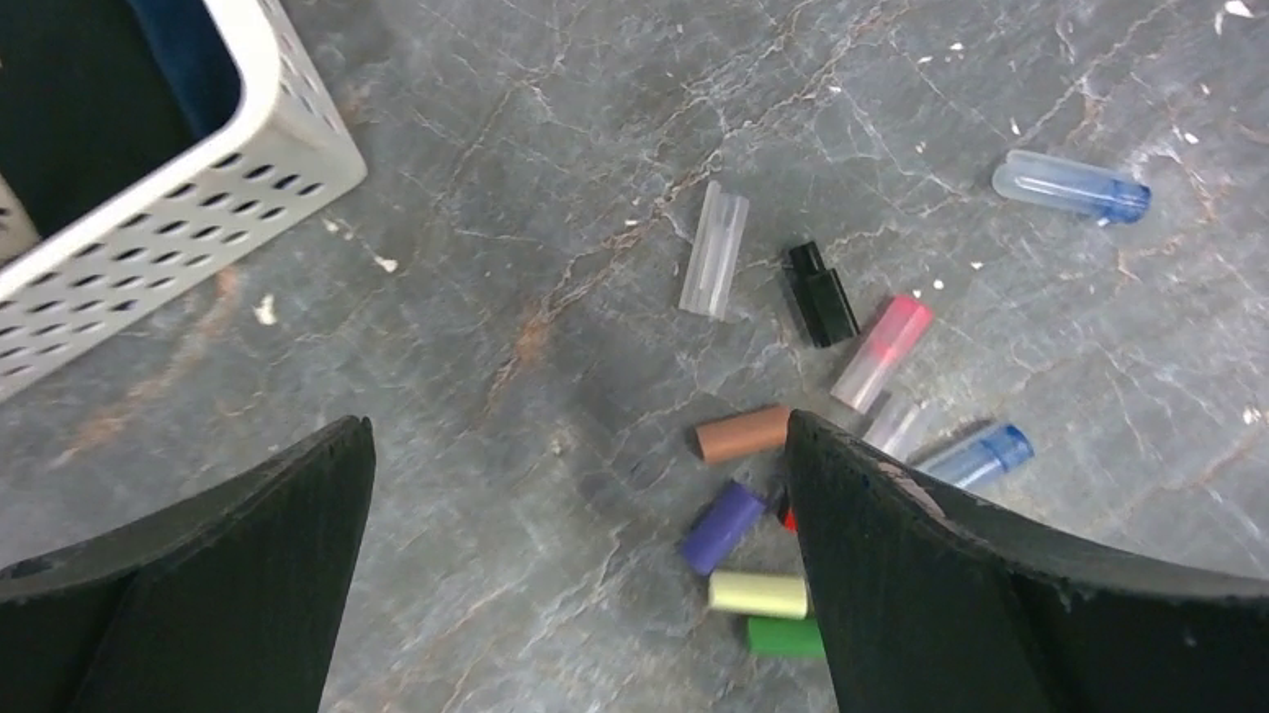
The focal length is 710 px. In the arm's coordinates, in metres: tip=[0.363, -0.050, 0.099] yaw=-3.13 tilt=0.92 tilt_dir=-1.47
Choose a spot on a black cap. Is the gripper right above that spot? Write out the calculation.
Black cap: at (818, 291)
Going straight down, the gripper lands at: (611, 407)
Error right in the image ≈ 0.066 m
Error up in the image ≈ 0.037 m
Image right, in the arm's axes = (cos(yaw), sin(yaw)) = (cos(-3.13), sin(-3.13)) = (-1.000, -0.012)
Image up, in the arm's axes = (-sin(yaw), cos(yaw)) = (0.012, -1.000)
Move = error right * image right + error up * image up = 0.066 * (-1.000, -0.012) + 0.037 * (0.012, -1.000) = (-0.066, -0.038) m
Goal = tip + move = (0.363, -0.050) + (-0.066, -0.038) = (0.297, -0.088) m
Distance to move = sqrt((-0.066)^2 + (-0.038)^2) = 0.076 m
Lined up (within 0.02 m)? 0.076 >= 0.02, so no
